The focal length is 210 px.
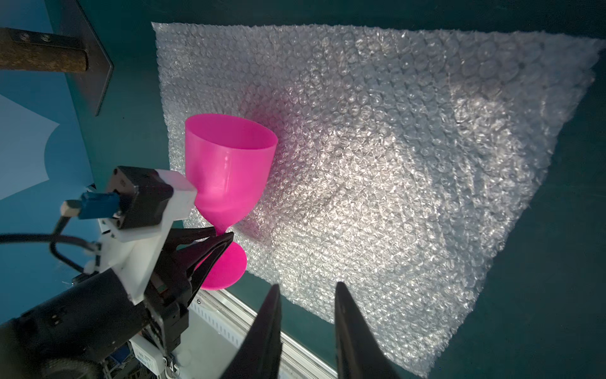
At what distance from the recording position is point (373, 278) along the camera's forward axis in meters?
0.22

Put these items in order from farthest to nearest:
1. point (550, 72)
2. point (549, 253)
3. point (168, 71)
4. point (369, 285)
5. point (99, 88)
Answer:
point (99, 88), point (168, 71), point (369, 285), point (549, 253), point (550, 72)

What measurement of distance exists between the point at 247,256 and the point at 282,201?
12.0 cm

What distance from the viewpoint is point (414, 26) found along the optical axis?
0.15 m

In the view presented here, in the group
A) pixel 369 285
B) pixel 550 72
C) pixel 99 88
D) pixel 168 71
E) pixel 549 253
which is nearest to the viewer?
pixel 550 72

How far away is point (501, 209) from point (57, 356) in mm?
306

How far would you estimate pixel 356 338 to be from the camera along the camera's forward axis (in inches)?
2.65

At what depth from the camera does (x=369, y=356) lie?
0.06 metres

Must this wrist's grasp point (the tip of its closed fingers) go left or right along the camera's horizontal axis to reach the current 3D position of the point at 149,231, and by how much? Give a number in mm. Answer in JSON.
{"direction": "left", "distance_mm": 113}

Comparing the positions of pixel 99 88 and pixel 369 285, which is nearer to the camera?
pixel 369 285

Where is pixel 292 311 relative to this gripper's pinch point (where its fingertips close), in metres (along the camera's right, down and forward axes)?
(-0.014, 0.120, 0.207)

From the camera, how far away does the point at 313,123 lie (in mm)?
199

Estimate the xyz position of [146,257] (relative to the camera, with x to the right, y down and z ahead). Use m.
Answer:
(-0.117, 0.052, 0.159)

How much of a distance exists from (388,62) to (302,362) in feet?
1.26

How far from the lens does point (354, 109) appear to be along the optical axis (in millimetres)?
178

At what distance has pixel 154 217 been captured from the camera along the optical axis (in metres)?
0.15

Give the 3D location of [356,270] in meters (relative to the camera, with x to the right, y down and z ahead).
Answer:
(0.058, 0.087, 0.225)

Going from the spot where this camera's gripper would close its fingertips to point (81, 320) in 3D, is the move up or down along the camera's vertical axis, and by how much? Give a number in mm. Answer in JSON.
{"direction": "down", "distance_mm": 35}

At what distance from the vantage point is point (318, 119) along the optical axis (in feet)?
0.64

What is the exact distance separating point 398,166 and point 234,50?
192 millimetres

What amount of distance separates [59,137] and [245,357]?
0.71 m

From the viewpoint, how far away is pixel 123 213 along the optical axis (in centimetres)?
14.3

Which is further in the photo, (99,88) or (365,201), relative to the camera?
(99,88)

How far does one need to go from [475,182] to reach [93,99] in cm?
61.0

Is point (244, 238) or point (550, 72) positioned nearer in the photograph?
point (550, 72)

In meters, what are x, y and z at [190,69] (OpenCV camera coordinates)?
(-0.134, -0.127, 0.255)

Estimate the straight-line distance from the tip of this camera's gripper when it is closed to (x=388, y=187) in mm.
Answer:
124
